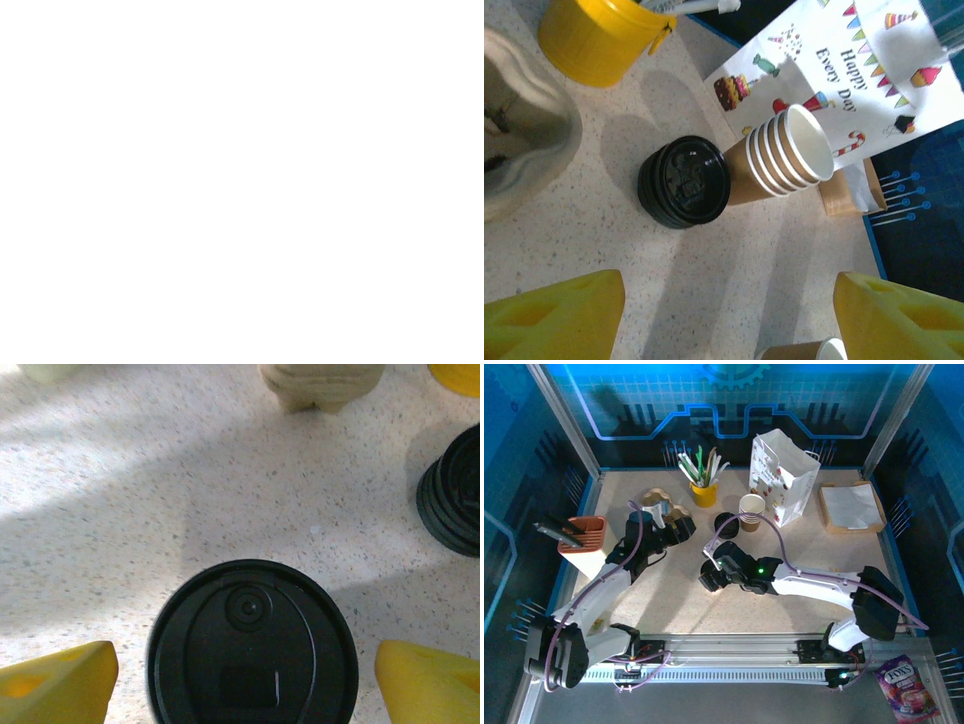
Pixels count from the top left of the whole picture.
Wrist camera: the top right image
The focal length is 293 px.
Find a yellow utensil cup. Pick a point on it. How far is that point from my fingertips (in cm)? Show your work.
Where the fingertips would meet: at (728, 287), depth ≈ 9.3 cm
Yellow utensil cup: at (597, 38), depth ≈ 25.8 cm
Forward = object depth − fingertip depth = 25.8 − 9.3 = 16.5 cm
Right of the fingertips ≈ -11.4 cm
Down from the fingertips ≈ -16.0 cm
Total distance = √(forward² + right² + down²) = √(16.5² + (-11.4)² + (-16.0)²) = 25.7 cm
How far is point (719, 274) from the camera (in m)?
0.346
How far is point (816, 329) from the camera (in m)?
0.437
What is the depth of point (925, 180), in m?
0.690
